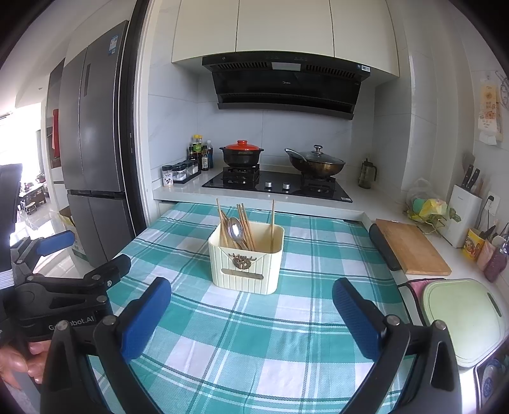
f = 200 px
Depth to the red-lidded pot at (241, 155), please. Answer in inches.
Estimated at 39.8 in.
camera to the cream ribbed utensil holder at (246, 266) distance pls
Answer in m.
I'd estimate 0.412 m.
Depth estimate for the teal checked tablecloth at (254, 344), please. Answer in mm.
Approximately 327 mm.
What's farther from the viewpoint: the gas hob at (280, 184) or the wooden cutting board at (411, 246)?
The gas hob is further.
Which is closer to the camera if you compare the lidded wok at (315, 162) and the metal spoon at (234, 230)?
The nearer one is the metal spoon.
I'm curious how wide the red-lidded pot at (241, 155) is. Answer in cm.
Best guess: 20.6 cm.
